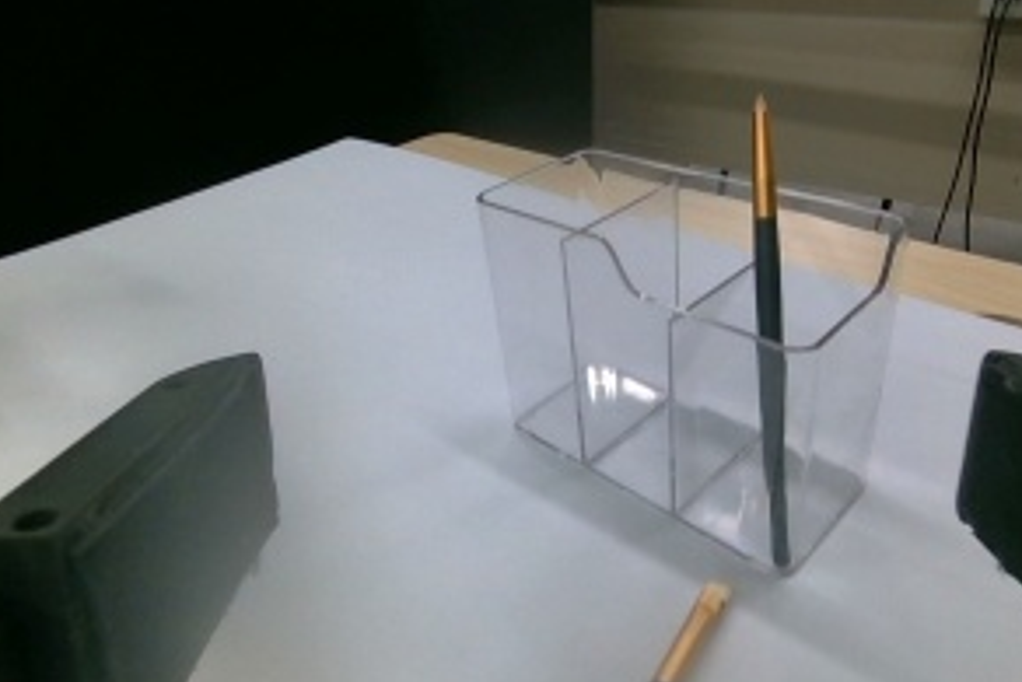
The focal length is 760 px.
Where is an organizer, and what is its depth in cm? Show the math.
Location: (638, 361)
Edge pixels: (498, 323), (875, 398)
Span in the image = √((875 − 498)² + (398 − 323)²) = 384 px
Real span ≈ 13.1 cm
Distance = focal length × real span ÷ span in the image = 760 × 13.1 ÷ 384 = 25.9 cm
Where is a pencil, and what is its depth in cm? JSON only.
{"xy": [764, 180], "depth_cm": 23.8}
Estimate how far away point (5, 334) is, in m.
0.425
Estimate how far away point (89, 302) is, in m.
0.449
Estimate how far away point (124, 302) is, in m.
0.444
